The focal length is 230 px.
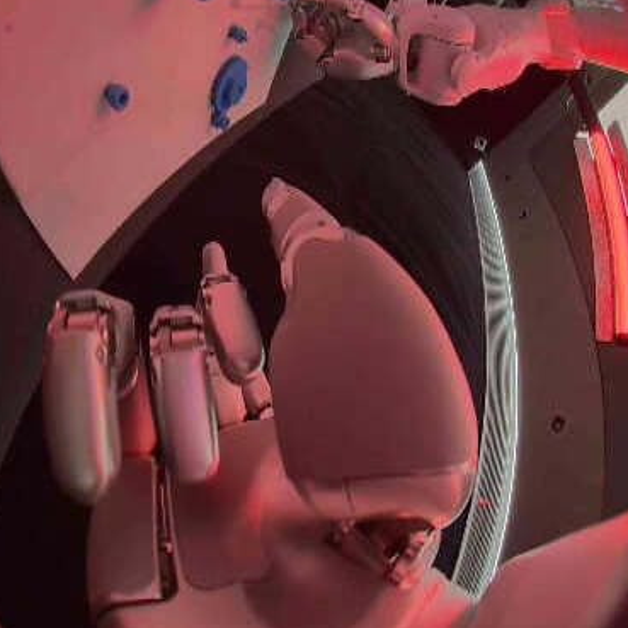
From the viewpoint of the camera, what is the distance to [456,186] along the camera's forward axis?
167.9 cm

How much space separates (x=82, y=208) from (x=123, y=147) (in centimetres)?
5.7

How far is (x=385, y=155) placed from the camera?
1205 mm

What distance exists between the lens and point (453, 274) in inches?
49.09

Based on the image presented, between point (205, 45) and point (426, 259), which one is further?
point (426, 259)

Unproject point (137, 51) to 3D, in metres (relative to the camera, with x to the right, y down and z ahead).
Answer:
(-0.117, -0.143, 0.082)

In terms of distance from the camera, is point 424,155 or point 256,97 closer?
point 256,97

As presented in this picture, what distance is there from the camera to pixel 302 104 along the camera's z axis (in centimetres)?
97.4

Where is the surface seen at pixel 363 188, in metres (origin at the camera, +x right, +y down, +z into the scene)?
(0.247, -0.474, 1.023)

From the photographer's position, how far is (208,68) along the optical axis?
165 millimetres

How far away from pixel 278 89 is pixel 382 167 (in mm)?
949

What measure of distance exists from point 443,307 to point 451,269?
0.899ft

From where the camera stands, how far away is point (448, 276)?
3.965 ft

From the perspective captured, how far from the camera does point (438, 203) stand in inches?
54.34

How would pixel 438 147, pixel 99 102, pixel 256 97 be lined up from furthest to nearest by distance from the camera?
pixel 438 147
pixel 256 97
pixel 99 102

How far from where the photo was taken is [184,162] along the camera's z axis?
0.244m

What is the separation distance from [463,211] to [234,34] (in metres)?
2.004
